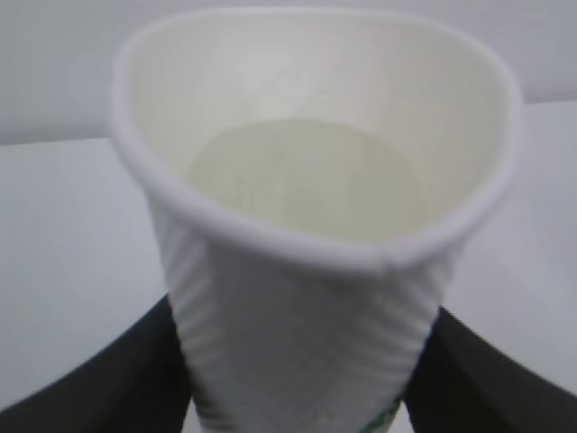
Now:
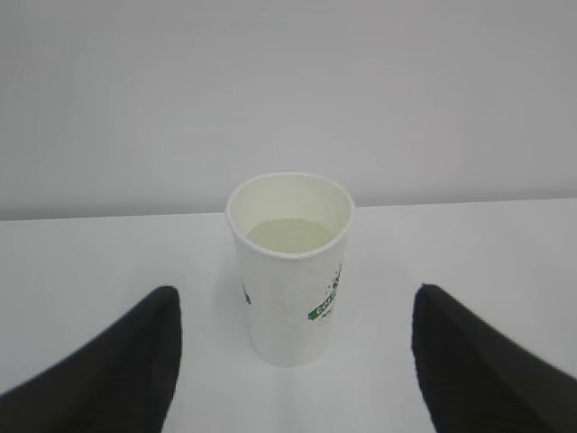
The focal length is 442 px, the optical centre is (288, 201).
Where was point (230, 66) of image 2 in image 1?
out of view
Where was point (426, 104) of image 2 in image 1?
out of view
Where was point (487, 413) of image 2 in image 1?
on the gripper
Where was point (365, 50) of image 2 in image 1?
out of view
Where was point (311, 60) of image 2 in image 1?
out of view
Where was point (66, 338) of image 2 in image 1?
out of view
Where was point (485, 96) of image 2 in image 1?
out of view
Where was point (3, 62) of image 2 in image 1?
out of view
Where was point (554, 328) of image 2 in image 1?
[556, 260]
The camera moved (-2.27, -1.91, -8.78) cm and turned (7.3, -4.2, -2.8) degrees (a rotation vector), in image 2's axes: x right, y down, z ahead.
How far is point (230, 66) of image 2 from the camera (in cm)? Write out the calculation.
In image 1: out of view, so can't triangulate
Estimated depth ≈ 40.0 cm
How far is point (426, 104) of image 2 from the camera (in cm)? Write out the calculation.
In image 1: out of view, so can't triangulate
Estimated depth ≈ 43.7 cm
